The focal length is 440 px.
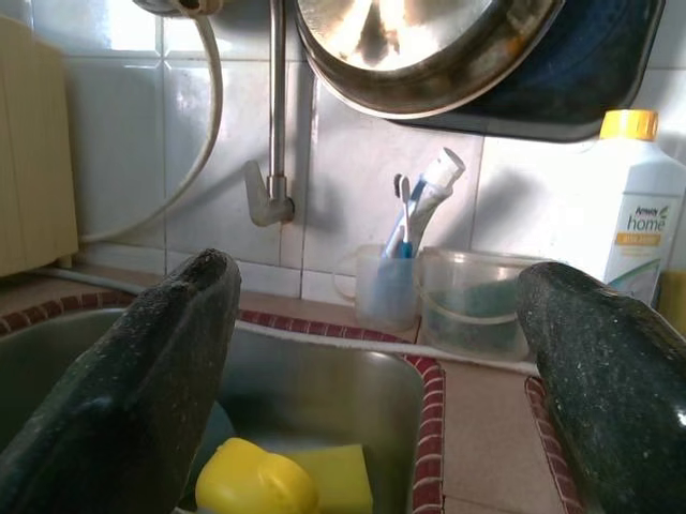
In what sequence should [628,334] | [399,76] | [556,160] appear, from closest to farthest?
[628,334] → [399,76] → [556,160]

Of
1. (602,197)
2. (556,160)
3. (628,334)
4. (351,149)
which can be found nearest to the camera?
(628,334)

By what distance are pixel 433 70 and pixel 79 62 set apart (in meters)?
0.449

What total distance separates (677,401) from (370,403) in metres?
0.383

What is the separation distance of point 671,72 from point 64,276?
2.222 feet

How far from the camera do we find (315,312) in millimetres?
486

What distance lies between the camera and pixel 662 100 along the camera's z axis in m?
0.399

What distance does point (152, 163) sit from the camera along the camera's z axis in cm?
53.9

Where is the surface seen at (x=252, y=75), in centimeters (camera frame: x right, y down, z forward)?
(-10.1, -19.8, 48.8)

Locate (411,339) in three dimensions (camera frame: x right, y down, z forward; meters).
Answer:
(0.067, 0.088, 0.420)

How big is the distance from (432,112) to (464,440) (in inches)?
11.10

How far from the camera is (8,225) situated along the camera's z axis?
0.455 metres

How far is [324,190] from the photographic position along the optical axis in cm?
49.4

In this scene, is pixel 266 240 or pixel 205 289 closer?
pixel 205 289

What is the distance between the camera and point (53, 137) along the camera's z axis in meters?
0.505

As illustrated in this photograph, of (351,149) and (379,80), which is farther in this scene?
(351,149)

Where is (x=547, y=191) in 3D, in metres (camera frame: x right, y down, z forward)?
(0.210, -0.060, 0.438)

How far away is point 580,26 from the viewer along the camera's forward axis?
1.166 feet

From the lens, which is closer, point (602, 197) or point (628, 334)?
point (628, 334)

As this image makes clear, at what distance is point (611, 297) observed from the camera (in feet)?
0.248

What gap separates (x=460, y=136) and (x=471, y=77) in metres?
0.080

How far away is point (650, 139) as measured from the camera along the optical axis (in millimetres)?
343

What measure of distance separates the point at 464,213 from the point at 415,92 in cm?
14.1
